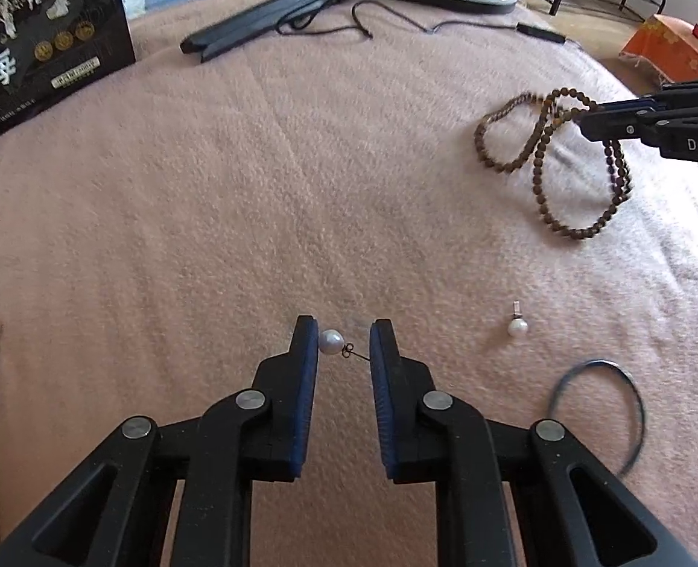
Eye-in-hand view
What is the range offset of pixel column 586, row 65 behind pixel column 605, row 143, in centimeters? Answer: Roughly 12.1 cm.
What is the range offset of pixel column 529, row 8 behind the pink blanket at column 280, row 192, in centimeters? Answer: Roughly 98.0 cm.
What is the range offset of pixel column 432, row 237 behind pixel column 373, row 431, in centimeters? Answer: Roughly 4.3 cm.
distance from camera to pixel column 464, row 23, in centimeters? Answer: Roughly 31.0 cm.
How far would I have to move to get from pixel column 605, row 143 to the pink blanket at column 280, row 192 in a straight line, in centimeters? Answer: Roughly 20.9 cm.
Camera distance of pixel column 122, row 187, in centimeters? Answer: Roughly 18.2 cm.
